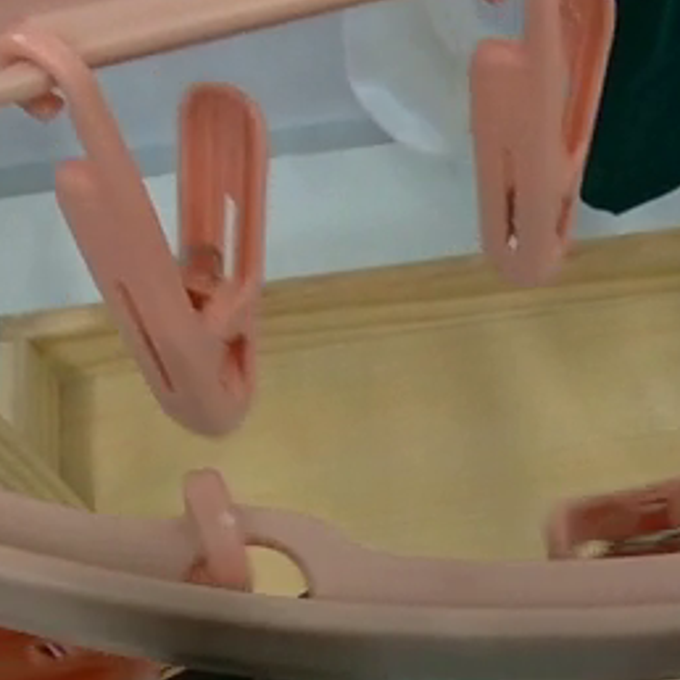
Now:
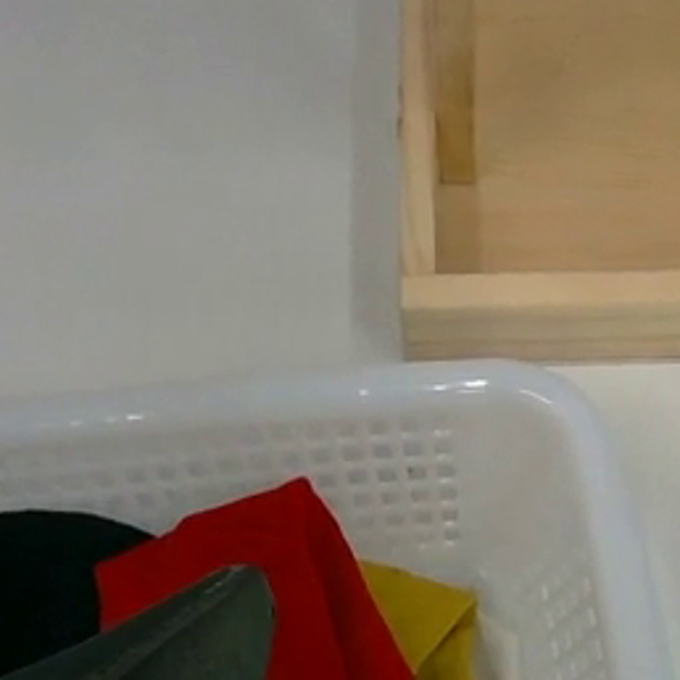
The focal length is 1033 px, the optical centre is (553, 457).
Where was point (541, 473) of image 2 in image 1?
out of view
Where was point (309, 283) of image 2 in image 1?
out of view
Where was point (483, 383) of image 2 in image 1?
out of view
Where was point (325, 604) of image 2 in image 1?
out of view
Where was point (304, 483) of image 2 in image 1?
out of view
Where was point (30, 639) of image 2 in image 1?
out of view
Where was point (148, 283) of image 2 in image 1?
out of view
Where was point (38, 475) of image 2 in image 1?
out of view
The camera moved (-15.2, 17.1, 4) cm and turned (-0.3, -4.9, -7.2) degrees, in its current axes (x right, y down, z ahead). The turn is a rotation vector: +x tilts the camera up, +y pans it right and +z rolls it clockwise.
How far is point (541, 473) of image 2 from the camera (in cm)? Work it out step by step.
In image 1: out of view, so can't triangulate
Depth: about 34.3 cm
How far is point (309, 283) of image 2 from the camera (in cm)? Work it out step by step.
In image 1: out of view, so can't triangulate
Depth: about 46.4 cm
